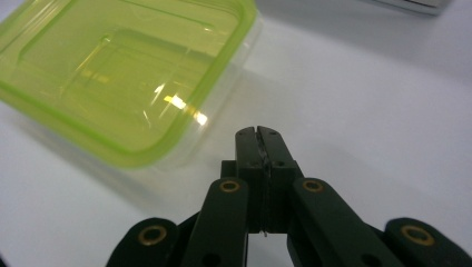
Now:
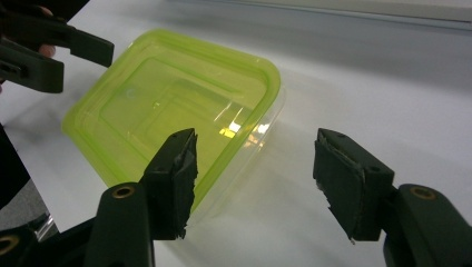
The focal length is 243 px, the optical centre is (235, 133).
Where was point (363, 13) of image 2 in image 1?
out of view
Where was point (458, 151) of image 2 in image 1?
[322, 84]
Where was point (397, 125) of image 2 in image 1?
[285, 63]
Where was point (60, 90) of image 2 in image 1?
moved
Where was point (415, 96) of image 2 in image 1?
[302, 41]
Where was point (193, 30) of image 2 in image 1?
out of view
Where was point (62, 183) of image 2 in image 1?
out of view
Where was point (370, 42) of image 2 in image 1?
out of view
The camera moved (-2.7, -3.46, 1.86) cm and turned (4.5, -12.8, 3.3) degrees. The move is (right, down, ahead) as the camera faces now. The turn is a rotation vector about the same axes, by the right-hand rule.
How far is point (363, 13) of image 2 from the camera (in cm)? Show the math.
Same point in image 1: out of view, so can't triangulate
Depth by eye ≈ 18.5 cm
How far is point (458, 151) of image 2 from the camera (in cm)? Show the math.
Same point in image 1: (322, 84)
Lens distortion: small
Corrected for the turn = (322, 84) rotated by (-4.5, 12.8, -3.3) degrees = (385, 92)
Disparity in x = 385 − 458 = -73 px
Pixels from centre = 385 − 235 = 150 px
Depth = (focal length × move right − pixels from centre × move ahead) / disparity = (243 × (-2.7) − 150 × 1.86) / (-73) = (-656.1 − 279) / (-73) = -935.1 / (-73) = 12.8 cm
